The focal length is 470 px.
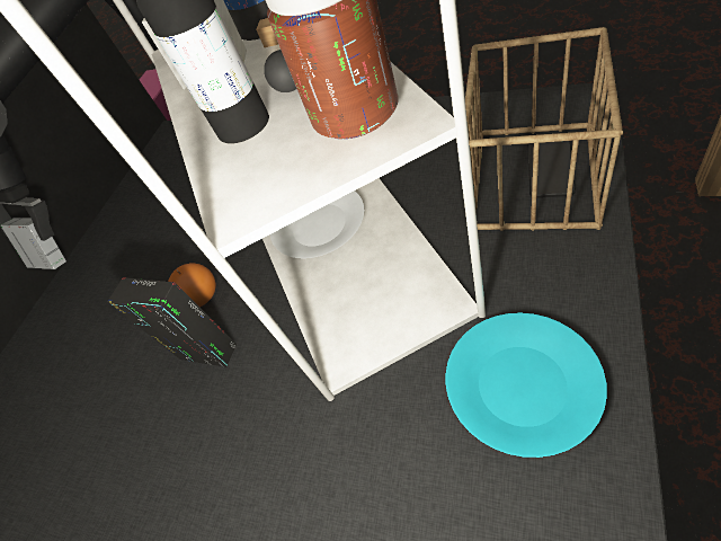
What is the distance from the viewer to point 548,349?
0.606 m

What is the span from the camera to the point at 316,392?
66.3 cm

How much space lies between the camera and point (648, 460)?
1.681 feet

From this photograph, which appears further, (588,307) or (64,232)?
(64,232)

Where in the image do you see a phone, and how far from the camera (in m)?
(551,168), 0.783 m

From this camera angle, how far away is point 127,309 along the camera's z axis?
24.61 inches

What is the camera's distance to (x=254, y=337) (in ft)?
2.452

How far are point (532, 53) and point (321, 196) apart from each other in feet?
8.343

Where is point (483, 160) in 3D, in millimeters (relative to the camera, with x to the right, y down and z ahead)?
(222, -198, 847)

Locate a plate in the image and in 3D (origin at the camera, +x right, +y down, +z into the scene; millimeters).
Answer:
[526,384], at (209, 144, 590)

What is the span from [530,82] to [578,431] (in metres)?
2.232

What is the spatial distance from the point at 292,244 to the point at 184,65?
0.423 m

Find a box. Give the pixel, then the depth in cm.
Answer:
[172, 320], 61.6 cm

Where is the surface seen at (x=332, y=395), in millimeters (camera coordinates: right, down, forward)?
(-38, 172, 647)

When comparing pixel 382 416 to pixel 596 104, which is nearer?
pixel 382 416

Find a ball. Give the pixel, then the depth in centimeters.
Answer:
[278, 72], 48.6 centimeters

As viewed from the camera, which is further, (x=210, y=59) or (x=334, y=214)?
(x=334, y=214)

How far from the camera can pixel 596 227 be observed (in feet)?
2.278

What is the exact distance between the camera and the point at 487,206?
0.781 m

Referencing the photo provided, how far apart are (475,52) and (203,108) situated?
18.55 inches

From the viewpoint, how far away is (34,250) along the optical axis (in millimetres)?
837
